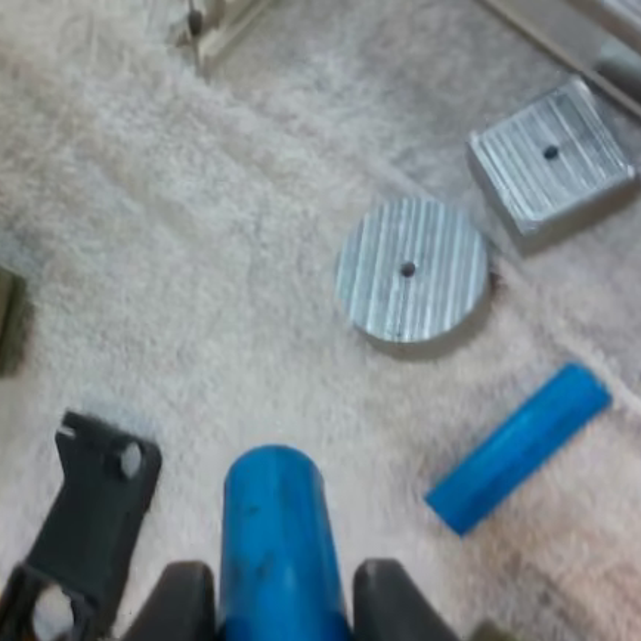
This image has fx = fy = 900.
[request] Could you check if the grey disc is to the left or right of the black bracket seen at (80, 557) in this image?
[reply] right
[request] To head to the grey disc, should the blue cylinder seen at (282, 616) move down or up in the image?
[reply] up
[request] does moving the black bracket to the blue cylinder mean bringing it closer to the camera or farther from the camera?
[reply] closer
[request] What horizontal direction, left or right, takes the square metal block seen at (553, 169) to the grey disc in this picture?
[reply] left
[request] The square metal block seen at (553, 169) is the goal: which vertical direction on screen gets the grey disc there?
[reply] up
[request] If the robot picked up the grey disc, which way would it have to carry it in the image to reach the black bracket, down or up?
[reply] down
[request] The blue cylinder: which way does the grey disc have to move to get there, right or left?
[reply] left
[request] does moving the square metal block seen at (553, 169) to the blue cylinder mean bringing it closer to the camera or farther from the camera?
[reply] closer
